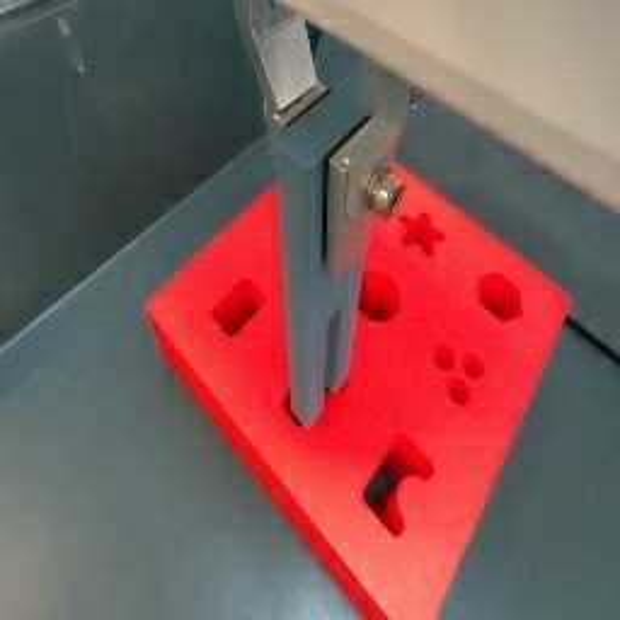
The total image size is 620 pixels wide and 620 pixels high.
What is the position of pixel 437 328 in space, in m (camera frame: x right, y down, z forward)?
(0.096, 0.010, 0.270)

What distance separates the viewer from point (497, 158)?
353mm

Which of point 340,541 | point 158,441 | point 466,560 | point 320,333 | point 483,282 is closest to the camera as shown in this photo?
point 320,333

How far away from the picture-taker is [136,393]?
28.8 centimetres

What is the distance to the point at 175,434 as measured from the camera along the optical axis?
0.276 m

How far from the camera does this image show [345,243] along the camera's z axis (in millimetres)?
132

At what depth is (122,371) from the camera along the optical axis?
0.969ft

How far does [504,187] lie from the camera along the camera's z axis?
13.85 inches

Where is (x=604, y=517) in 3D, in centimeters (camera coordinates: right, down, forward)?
(21.5, 11.1, 26.8)

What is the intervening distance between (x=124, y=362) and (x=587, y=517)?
0.355 m

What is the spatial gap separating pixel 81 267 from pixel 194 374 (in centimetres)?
15.5

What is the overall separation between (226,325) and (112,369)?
9.5 centimetres

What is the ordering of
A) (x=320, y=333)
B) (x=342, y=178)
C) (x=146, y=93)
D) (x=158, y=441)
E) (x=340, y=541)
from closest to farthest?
1. (x=342, y=178)
2. (x=320, y=333)
3. (x=340, y=541)
4. (x=158, y=441)
5. (x=146, y=93)

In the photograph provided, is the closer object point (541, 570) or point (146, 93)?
point (541, 570)

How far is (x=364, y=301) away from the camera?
308 mm

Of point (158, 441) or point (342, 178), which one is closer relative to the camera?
point (342, 178)

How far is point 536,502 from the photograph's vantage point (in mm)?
269

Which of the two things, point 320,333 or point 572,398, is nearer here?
point 320,333

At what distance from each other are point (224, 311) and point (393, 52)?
218mm

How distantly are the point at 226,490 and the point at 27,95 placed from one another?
249 millimetres

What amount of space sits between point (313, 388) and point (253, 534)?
0.346 ft

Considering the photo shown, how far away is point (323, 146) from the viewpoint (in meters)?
0.112

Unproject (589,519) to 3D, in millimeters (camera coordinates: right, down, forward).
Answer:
(204, 112, 266)
